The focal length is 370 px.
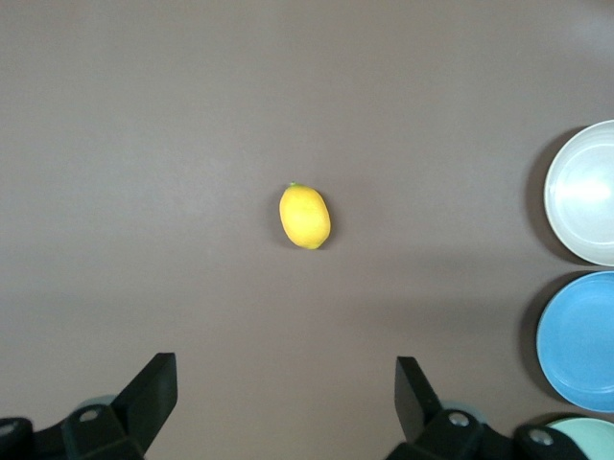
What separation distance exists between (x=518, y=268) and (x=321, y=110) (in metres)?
0.359

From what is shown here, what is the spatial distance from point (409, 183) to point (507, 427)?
1.254ft

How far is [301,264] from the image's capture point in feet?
1.742

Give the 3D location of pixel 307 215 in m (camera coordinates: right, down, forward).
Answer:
(-0.003, -0.024, 0.477)

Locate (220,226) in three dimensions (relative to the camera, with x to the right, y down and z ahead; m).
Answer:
(-0.128, -0.011, 0.530)

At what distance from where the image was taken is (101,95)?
0.524m

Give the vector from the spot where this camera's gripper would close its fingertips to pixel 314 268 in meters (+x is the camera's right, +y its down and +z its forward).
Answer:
(0.016, -0.013, 0.367)

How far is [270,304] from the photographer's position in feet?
1.749

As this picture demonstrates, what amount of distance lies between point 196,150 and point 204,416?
385 mm

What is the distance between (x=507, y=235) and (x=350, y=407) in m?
0.335

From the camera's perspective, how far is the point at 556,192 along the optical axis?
1.691ft

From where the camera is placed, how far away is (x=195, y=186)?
0.528 metres

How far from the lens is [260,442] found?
0.539 metres

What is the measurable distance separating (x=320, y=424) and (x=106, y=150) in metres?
0.500

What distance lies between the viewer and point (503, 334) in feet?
1.742

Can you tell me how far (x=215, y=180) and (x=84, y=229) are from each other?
0.202 m

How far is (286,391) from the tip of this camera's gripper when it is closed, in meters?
0.408

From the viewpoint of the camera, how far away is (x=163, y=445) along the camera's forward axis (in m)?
0.540

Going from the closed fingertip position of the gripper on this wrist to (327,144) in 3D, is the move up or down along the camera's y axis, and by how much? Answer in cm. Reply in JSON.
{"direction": "up", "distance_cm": 18.9}

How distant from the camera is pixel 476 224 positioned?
1.727 ft

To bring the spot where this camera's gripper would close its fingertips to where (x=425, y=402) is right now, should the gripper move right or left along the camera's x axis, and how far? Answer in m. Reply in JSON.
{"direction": "right", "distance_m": 0.047}

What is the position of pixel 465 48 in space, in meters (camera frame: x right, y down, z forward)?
(0.218, -0.261, 0.517)
